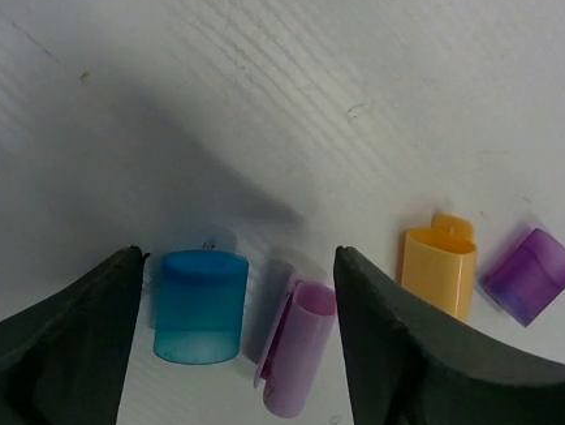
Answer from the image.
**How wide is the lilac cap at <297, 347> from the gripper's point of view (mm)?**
Approx. 18 millimeters

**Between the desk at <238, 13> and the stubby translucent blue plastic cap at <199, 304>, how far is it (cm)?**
Approx. 8.3 centimeters

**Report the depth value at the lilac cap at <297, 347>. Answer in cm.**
Approx. 15.4 centimeters

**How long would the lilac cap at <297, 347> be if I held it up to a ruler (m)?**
Approx. 0.043 meters

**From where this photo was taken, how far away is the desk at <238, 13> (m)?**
Approx. 0.138 meters

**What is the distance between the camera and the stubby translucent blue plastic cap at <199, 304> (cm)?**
Approx. 14.7 centimeters

